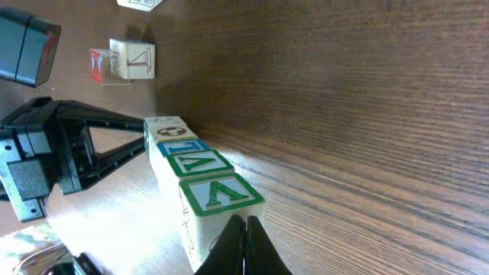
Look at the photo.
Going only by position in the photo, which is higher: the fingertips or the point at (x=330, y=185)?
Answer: the point at (x=330, y=185)
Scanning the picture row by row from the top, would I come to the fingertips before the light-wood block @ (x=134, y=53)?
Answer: no
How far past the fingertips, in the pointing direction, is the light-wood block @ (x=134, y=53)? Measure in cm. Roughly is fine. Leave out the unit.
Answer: 15
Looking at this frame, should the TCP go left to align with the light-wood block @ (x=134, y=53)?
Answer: yes
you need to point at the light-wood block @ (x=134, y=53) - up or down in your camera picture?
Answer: up
